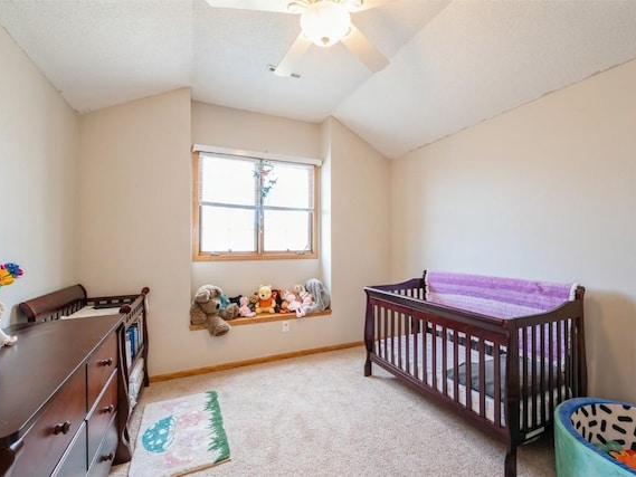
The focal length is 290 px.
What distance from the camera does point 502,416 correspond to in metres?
1.55

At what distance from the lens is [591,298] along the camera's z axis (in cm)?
183

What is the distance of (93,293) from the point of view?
232cm

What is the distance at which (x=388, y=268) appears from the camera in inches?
141

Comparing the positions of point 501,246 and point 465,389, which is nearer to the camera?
point 465,389

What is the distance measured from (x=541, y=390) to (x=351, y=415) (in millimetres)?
1125

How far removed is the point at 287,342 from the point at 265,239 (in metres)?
1.11

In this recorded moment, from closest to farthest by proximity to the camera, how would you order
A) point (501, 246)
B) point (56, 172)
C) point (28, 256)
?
point (28, 256), point (56, 172), point (501, 246)

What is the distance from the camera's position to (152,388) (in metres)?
2.34

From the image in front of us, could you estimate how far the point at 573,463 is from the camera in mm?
1248

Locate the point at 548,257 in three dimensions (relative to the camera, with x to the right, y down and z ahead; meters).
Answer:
(1.60, 0.13, 2.05)

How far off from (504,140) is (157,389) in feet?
11.2

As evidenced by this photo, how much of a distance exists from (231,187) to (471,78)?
232 cm

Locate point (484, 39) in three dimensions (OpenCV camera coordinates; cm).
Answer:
(105, -126, 185)

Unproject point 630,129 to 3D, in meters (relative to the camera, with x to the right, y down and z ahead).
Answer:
(1.79, -0.63, 1.69)

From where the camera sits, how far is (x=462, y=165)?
2.69 metres

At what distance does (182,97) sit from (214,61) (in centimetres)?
53

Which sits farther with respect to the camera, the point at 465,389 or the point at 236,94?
the point at 236,94

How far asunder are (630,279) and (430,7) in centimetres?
197

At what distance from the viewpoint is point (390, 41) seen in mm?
2062

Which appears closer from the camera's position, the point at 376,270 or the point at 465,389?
the point at 465,389

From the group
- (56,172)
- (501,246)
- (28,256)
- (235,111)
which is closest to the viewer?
(28,256)

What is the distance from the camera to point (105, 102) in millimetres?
2325
